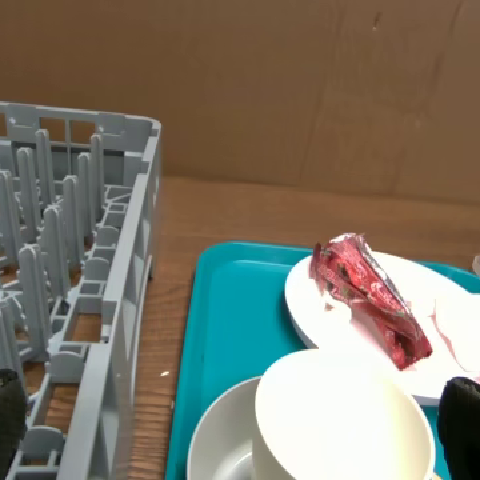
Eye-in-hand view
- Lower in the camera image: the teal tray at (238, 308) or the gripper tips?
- The gripper tips.
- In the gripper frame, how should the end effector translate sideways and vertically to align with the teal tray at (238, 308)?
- Right: 3 millimetres, then down: 146 millimetres.
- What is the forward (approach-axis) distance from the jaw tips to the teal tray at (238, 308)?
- About 242 millimetres.
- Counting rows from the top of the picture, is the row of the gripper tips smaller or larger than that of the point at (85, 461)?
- Smaller.
